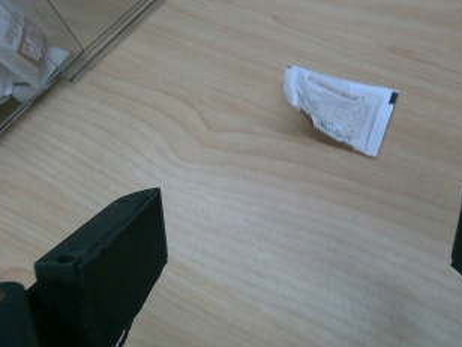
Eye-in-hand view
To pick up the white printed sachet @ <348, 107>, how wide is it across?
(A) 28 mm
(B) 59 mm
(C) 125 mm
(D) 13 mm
B
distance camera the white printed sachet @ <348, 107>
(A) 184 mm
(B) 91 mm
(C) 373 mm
A
